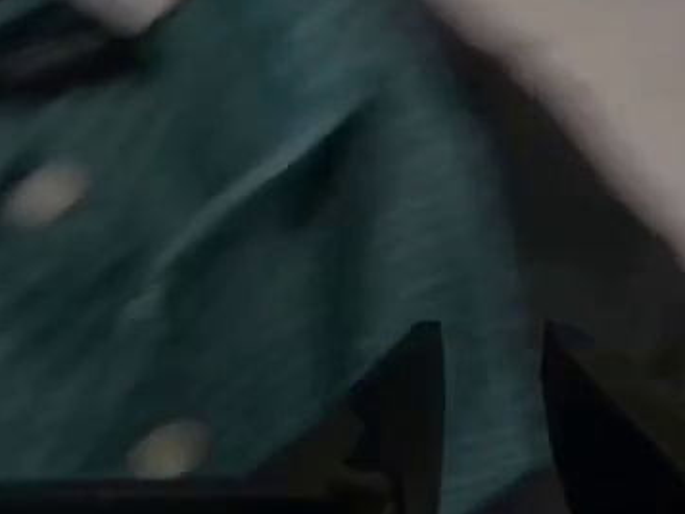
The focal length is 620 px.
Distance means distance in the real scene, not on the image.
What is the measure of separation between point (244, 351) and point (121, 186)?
6.9 cm

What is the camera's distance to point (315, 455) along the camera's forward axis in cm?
6.3

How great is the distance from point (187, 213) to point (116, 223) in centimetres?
2.5

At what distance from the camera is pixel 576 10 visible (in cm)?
25.2

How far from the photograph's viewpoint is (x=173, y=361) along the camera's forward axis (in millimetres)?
207

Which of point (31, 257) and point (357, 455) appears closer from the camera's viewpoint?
point (357, 455)

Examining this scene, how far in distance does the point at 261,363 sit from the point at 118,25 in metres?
0.12

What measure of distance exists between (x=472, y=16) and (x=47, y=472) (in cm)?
22.1

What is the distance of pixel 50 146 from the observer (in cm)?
22.3

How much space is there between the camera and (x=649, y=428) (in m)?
0.06

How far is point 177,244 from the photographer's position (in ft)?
0.69

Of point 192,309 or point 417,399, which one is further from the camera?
point 192,309

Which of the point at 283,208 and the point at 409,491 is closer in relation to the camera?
the point at 409,491

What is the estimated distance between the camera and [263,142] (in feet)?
0.68

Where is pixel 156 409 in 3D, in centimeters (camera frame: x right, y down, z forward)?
(-5.7, 4.7, 20.7)

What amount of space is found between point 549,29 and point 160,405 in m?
0.21

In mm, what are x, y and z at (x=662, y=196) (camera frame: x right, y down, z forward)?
(136, -26, 245)

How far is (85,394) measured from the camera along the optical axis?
0.694ft

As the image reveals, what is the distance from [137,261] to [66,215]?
29 mm

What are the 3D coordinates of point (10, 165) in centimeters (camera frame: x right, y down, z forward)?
(-10.7, -3.0, 22.2)

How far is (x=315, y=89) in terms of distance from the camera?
203mm
